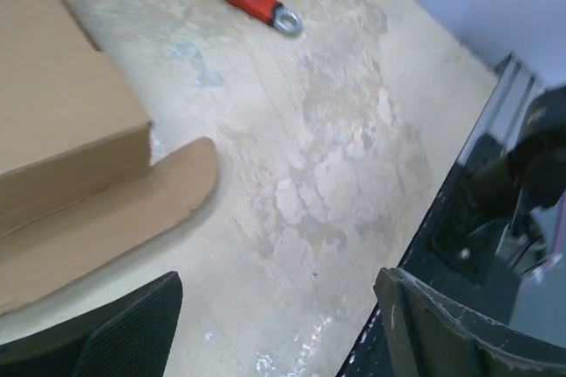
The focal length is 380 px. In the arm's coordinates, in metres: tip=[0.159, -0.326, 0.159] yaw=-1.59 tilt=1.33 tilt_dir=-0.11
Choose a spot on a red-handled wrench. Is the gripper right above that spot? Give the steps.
Red-handled wrench: at (280, 21)
Where the gripper would land: (218, 332)
Gap right in the picture ≈ 0.027 m
Gap up in the picture ≈ 0.321 m
Picture right, in the arm's axes = (cos(yaw), sin(yaw)) = (cos(-1.59), sin(-1.59)) = (-0.019, -1.000)
Picture up, in the arm's axes = (-sin(yaw), cos(yaw)) = (1.000, -0.019)
Move = gap right × picture right + gap up × picture up = 0.027 × (-0.019, -1.000) + 0.321 × (1.000, -0.019) = (0.320, -0.033) m
Target = tip + move = (0.159, -0.326) + (0.320, -0.033) = (0.479, -0.359) m
Length of the move = √(0.320² + (-0.033)²) = 0.322 m
Lined up (within 0.02 m)? 0.322 ≥ 0.02, so no
